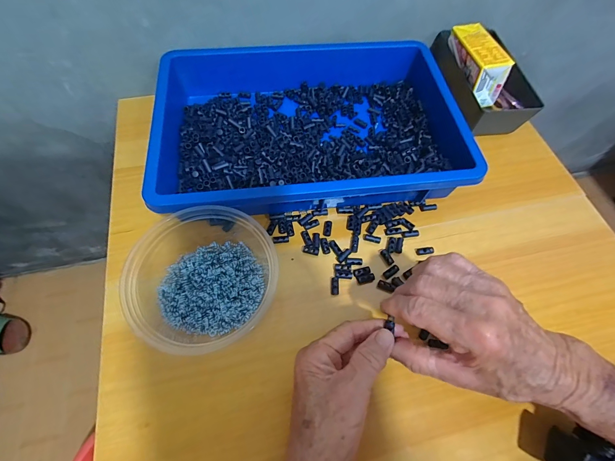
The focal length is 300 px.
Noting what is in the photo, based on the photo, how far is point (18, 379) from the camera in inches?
27.64

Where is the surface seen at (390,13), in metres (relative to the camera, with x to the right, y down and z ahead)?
(0.116, -0.303, 0.425)

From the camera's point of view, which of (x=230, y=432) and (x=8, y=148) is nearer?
(x=230, y=432)

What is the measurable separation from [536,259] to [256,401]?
0.349 m

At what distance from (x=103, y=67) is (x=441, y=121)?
45.1 cm

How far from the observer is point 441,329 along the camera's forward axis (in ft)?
0.698

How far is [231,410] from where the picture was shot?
276mm

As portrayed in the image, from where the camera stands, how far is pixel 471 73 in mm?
414

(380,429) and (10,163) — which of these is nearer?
(380,429)

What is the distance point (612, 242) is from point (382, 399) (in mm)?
344

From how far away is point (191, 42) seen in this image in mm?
401

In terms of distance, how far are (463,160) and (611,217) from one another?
3.471ft

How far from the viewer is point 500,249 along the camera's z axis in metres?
0.366

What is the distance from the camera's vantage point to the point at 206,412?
0.275 metres

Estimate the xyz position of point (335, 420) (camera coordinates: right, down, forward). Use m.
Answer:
(0.019, 0.126, 0.202)

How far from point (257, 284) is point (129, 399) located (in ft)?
0.499

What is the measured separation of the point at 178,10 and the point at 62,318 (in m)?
0.779

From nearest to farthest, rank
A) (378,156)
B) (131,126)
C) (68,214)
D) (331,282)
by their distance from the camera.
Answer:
(331,282) → (378,156) → (131,126) → (68,214)

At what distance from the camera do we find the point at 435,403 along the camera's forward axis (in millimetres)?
283

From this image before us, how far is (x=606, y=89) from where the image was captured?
700mm

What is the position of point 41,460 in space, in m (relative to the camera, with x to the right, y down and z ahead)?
(-0.560, 0.484, 0.643)

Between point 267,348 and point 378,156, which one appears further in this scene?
point 378,156

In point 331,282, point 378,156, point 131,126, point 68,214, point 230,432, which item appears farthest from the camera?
point 68,214
